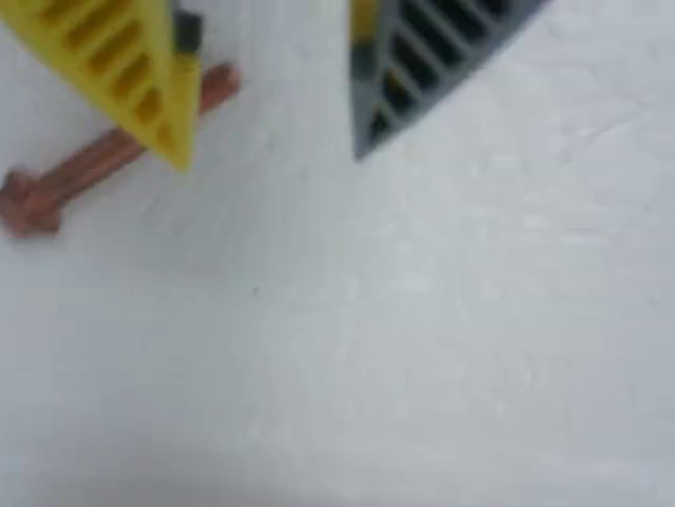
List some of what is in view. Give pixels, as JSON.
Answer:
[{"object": "bolt", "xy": [95, 164]}]

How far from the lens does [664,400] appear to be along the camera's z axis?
20.7 cm
